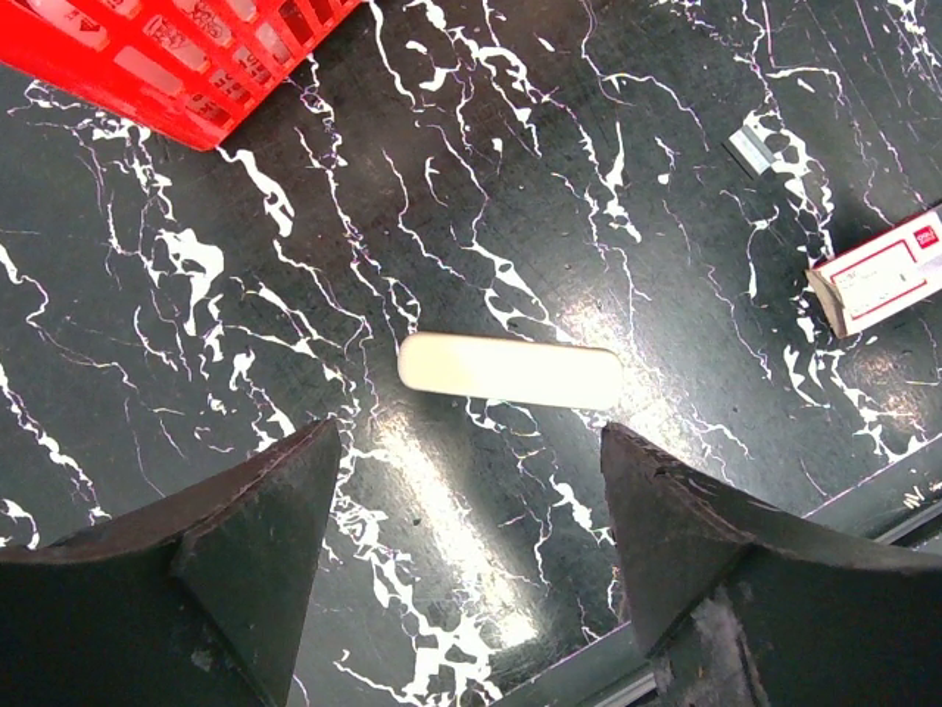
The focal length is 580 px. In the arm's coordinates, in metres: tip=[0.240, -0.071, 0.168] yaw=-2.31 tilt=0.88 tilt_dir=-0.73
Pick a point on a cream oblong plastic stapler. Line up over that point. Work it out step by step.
Cream oblong plastic stapler: at (508, 370)
Where the gripper would land: (471, 399)
Gap right in the image ≈ 0.017 m
Gap up in the image ≈ 0.017 m
Image right, in the arm's axes = (cos(yaw), sin(yaw)) = (cos(-2.31), sin(-2.31)) = (-0.674, -0.739)
Image up, in the arm's axes = (-sin(yaw), cos(yaw)) = (0.739, -0.674)
Move = gap right * image right + gap up * image up = 0.017 * (-0.674, -0.739) + 0.017 * (0.739, -0.674) = (0.001, -0.024) m
Target = tip + move = (0.240, -0.071) + (0.001, -0.024) = (0.241, -0.095) m
Distance to move = sqrt(0.001^2 + (-0.024)^2) = 0.024 m
Lined up already (within 0.02 m)? 0.024 >= 0.02, so no
